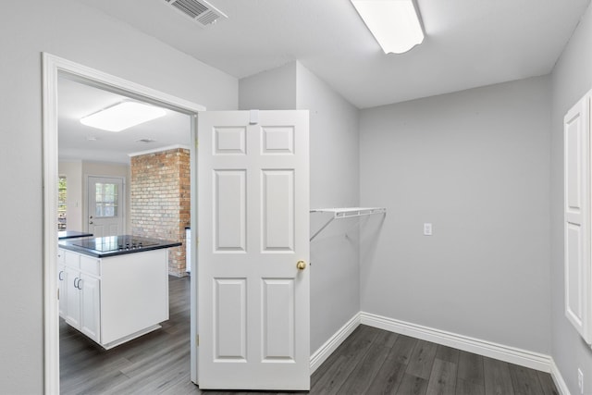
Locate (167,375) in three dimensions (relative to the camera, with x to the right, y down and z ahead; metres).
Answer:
(-1.04, 1.44, 2.22)

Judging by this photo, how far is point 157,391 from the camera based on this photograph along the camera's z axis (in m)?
2.01

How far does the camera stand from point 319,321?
7.78 ft

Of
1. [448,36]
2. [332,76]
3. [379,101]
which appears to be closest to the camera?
[448,36]

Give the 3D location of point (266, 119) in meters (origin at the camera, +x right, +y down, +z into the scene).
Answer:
(-0.21, -0.57, 1.99)

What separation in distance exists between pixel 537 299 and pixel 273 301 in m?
2.21

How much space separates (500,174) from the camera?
2424 millimetres

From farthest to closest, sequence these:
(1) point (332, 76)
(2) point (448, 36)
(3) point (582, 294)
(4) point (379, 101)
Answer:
(4) point (379, 101)
(1) point (332, 76)
(2) point (448, 36)
(3) point (582, 294)

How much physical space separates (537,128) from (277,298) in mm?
2539

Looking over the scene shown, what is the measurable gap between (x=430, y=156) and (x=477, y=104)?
0.60 metres

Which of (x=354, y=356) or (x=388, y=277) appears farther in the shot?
(x=388, y=277)

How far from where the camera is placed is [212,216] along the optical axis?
2.00m

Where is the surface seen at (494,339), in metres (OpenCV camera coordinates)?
(1.78, 1.27, 2.45)

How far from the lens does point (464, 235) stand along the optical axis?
259cm

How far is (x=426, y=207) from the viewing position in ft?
9.11

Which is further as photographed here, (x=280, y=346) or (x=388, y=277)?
(x=388, y=277)

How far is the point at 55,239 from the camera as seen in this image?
1354 mm

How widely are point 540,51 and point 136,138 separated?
515 centimetres

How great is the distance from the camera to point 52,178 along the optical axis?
133 cm

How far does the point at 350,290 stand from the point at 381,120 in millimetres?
1883

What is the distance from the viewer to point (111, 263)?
263 centimetres

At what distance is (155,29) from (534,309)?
11.6ft

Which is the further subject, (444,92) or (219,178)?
(444,92)
